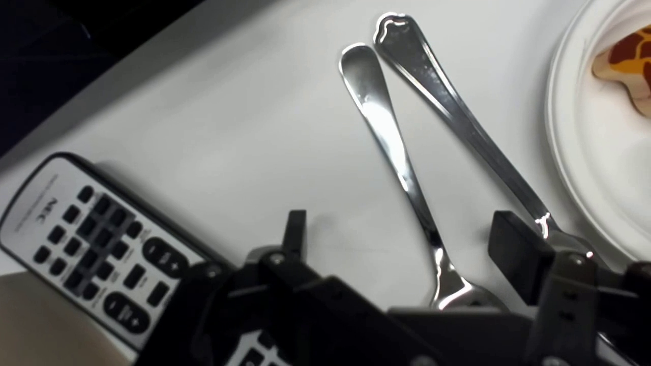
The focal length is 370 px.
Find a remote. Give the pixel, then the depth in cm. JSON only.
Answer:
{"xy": [97, 244], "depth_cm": 15.8}

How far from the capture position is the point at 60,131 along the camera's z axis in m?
0.186

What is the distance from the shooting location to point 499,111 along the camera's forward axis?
0.582 feet

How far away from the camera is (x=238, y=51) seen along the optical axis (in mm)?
185

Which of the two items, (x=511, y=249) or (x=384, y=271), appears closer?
(x=511, y=249)

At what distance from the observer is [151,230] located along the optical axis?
0.159 metres

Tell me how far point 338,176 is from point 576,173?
0.342ft

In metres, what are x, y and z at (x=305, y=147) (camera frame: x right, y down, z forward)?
(-0.011, -0.018, 0.180)

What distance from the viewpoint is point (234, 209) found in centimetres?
18.0

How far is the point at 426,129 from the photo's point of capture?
178 millimetres

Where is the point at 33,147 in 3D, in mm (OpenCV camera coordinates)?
(-147, -18, 186)

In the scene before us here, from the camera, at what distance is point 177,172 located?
0.597 feet

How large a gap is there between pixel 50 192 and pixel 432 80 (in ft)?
0.587

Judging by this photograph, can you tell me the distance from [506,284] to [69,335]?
18.9 cm

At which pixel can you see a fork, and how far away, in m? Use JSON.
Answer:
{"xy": [470, 124], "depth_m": 0.177}

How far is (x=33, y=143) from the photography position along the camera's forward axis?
186 millimetres

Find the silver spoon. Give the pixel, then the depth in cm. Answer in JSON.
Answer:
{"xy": [389, 137], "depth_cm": 17.9}

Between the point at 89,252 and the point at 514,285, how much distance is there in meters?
0.172

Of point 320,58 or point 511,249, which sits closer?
point 511,249
